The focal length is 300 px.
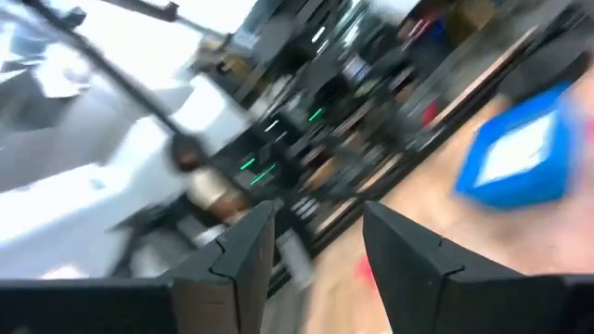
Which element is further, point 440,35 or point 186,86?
point 440,35

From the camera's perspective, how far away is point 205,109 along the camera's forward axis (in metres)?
3.796

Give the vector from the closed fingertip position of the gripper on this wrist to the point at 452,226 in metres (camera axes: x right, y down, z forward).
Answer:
(0.220, 0.071, 0.332)

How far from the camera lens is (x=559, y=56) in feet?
1.611

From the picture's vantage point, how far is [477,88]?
0.705m

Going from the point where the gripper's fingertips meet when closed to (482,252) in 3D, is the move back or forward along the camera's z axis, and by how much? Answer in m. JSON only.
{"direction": "forward", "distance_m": 0.250}

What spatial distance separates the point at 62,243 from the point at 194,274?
3682 millimetres

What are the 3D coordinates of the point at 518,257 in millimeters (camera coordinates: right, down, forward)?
(235, 97, 315)

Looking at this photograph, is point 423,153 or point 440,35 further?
point 440,35

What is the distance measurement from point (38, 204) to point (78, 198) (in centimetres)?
37.0

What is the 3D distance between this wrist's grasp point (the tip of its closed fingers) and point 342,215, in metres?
0.726

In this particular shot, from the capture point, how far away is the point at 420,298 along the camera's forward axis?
6.9cm

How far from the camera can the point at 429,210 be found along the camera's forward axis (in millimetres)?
527

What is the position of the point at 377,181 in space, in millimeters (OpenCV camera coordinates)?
(215, 41, 795)

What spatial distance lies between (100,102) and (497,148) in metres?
3.305

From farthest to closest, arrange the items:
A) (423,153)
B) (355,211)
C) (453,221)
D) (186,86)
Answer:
(186,86) > (355,211) > (423,153) > (453,221)

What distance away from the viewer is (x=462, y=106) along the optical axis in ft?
2.305

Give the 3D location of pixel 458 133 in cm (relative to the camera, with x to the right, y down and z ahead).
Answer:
(35.8, -7.1, 65.8)

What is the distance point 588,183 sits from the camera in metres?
0.312

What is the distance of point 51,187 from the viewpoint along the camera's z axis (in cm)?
317.4

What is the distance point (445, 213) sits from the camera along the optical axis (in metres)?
0.477

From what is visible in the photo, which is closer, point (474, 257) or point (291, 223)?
point (474, 257)

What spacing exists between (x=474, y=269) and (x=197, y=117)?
4.010 metres

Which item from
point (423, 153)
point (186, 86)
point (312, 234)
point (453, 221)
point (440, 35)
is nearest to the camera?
point (453, 221)

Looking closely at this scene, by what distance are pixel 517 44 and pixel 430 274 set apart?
846 millimetres

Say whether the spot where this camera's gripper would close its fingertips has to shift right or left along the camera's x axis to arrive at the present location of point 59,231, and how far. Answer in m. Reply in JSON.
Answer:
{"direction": "left", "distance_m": 2.329}

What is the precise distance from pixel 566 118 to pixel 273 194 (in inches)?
23.32
